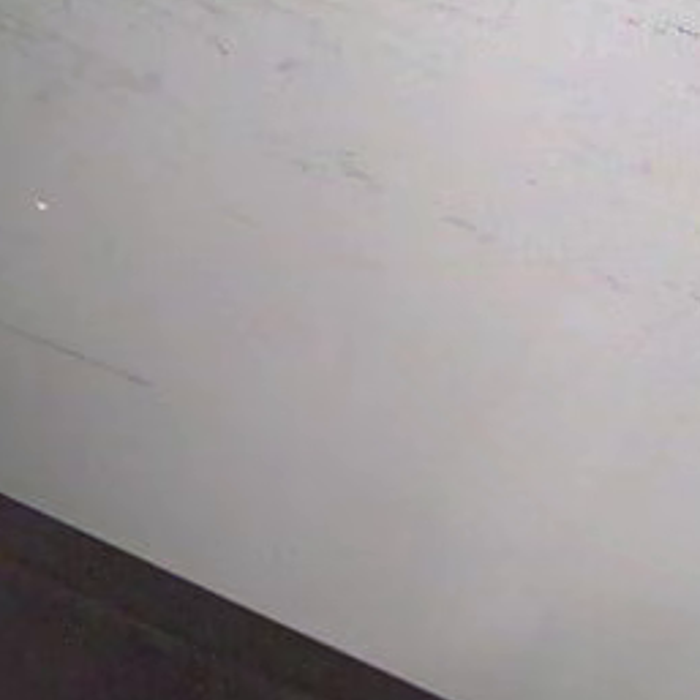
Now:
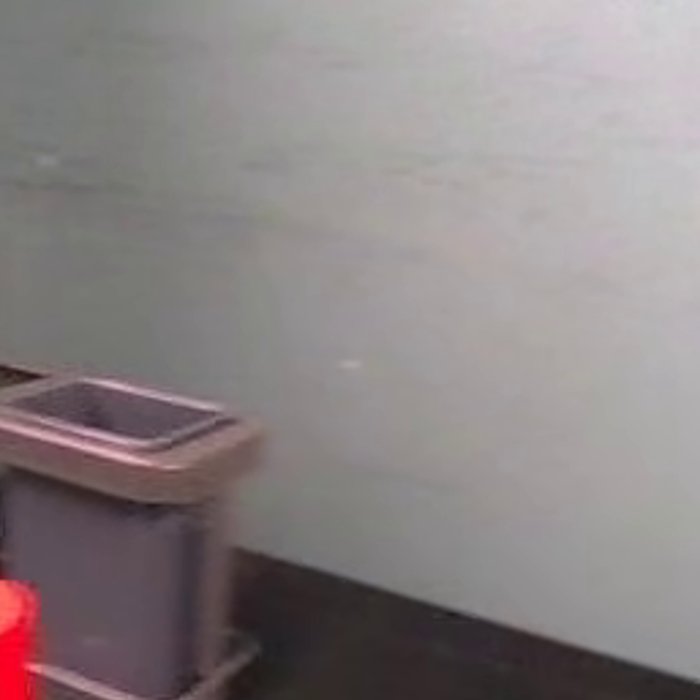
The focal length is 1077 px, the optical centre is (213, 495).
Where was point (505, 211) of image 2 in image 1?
[257, 51]
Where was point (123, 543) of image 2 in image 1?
out of view
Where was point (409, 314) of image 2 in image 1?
[122, 157]
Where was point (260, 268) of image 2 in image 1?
out of view
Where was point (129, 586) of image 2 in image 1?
out of view
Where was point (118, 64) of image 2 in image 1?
out of view
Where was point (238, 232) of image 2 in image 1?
out of view
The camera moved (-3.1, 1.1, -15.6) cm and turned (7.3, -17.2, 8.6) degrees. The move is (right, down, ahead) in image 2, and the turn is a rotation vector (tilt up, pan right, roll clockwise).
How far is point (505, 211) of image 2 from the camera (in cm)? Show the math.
In image 1: (257, 51)
Lens distortion: small
Corrected for the turn = (257, 51) rotated by (-7.3, 17.2, -8.6) degrees = (525, 161)
Parallax in y = 161 − 211 = -50 px
Pixels from centre = 161 − 495 = -334 px
Depth = (focal length × move down − pixels from centre × move ahead) / parallax = (1077 × 1.1 − (-334) × (-15.6)) / (-50) = (1184.7 − 5210.4) / (-50) = -4025.7 / (-50) = 80.5 cm
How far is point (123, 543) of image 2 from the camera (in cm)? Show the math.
In image 1: out of view, so can't triangulate
Depth ≈ 33.0 cm
